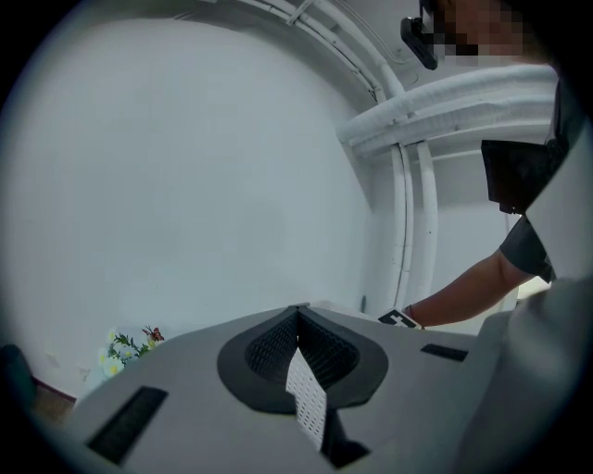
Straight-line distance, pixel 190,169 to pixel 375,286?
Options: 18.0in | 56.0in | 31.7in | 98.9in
56.0in
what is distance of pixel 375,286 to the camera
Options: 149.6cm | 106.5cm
106.5cm
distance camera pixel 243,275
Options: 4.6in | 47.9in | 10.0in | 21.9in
21.9in
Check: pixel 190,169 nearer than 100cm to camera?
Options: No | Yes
Yes
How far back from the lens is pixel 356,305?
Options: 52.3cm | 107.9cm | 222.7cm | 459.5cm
107.9cm
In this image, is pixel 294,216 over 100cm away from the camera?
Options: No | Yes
No
